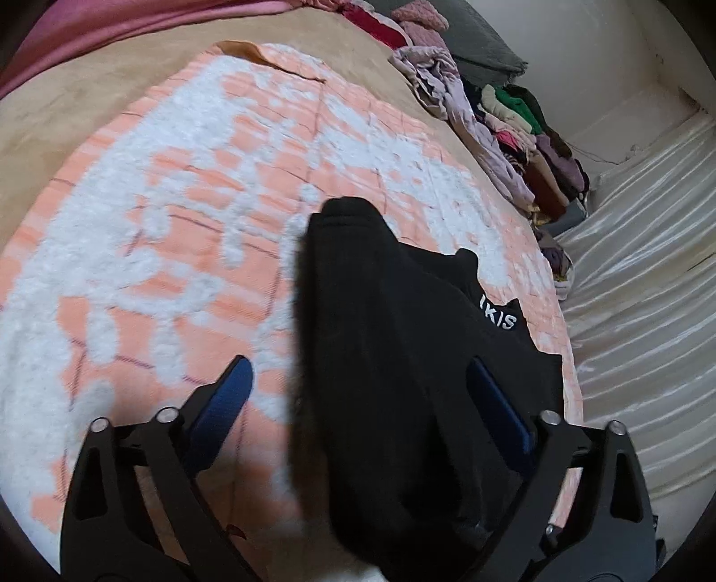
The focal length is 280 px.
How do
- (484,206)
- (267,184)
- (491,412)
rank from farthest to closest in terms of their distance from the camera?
(484,206)
(267,184)
(491,412)

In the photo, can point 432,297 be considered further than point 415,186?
No

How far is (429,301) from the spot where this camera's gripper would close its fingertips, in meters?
0.066

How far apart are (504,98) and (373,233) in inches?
73.08

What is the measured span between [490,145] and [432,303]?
2.821ft

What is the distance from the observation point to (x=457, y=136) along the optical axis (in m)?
0.666

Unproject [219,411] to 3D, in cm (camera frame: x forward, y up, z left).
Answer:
(7.7, -4.2, 4.6)

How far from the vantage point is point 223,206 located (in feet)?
0.456

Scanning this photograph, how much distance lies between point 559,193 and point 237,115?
1.984m

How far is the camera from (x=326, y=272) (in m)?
0.140

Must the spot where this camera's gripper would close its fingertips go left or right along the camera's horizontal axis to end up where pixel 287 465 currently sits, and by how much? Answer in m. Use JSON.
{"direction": "left", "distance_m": 0.032}

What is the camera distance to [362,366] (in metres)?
0.124

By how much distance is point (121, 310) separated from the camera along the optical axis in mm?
87

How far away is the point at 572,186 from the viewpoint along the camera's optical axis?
1.409 metres

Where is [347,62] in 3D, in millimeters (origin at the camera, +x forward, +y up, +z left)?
(433, 464, 20)

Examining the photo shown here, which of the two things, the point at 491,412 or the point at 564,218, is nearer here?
the point at 491,412

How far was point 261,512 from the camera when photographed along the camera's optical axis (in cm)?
8.7

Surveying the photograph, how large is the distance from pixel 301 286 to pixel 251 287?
0.029m

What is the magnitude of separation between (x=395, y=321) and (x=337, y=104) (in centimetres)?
28.4

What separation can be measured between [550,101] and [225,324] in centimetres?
255.1

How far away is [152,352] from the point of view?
0.298 ft

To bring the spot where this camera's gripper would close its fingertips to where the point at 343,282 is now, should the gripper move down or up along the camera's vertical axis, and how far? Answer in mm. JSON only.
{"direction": "up", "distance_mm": 36}

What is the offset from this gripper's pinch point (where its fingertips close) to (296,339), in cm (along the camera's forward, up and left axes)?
(0.7, 0.7, 3.1)

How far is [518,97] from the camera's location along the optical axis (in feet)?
3.885

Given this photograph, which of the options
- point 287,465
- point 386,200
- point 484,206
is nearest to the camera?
point 287,465

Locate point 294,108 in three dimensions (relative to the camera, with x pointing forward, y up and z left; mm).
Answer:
(225, 173, 61)

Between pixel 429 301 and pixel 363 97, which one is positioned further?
pixel 363 97
